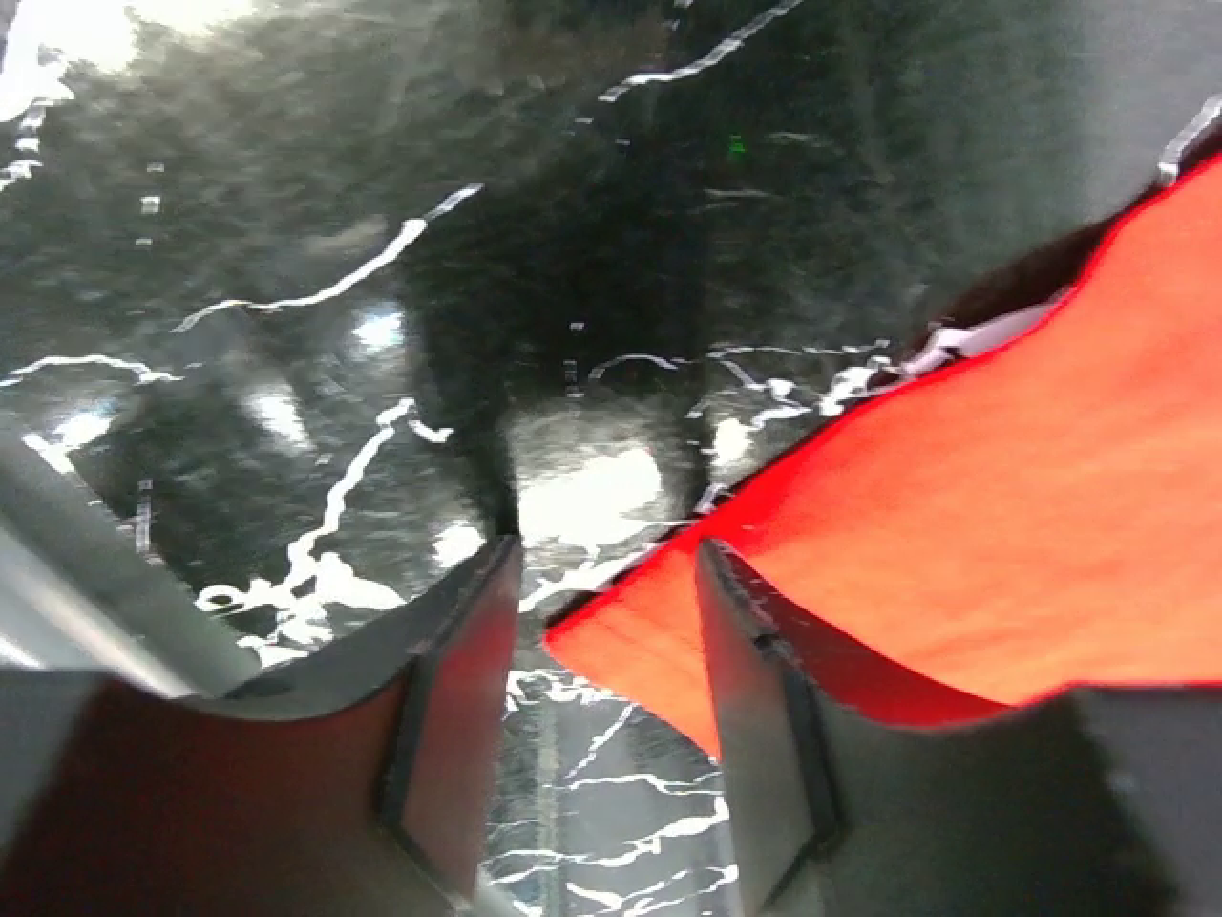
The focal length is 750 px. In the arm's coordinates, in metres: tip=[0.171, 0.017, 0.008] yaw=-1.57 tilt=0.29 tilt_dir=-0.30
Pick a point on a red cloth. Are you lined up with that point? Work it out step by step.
Red cloth: pixel (1007, 524)
Spot straight below the gripper: (603, 556)
Gap right in the image ≈ 0.084 m
Gap up in the image ≈ 0.004 m
Image right, in the arm's axes = (cos(yaw), sin(yaw)) = (cos(-1.57), sin(-1.57)) = (0.001, -1.000)
Image up, in the arm's axes = (-sin(yaw), cos(yaw)) = (1.000, 0.001)
Move = gap right × image right + gap up × image up = 0.084 × (0.001, -1.000) + 0.004 × (1.000, 0.001) = (0.004, -0.084) m
Goal = tip + move = (0.171, 0.017) + (0.004, -0.084) = (0.175, -0.067) m
Length of the move = √(0.004² + (-0.084)²) = 0.084 m
Lined up (within 0.02 m)? 0.084 ≥ 0.02, so no
